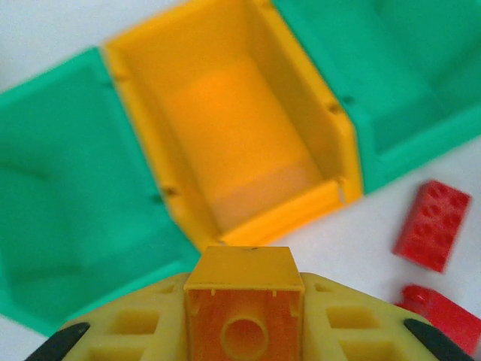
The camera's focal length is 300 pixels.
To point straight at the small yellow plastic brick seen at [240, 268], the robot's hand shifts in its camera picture up.
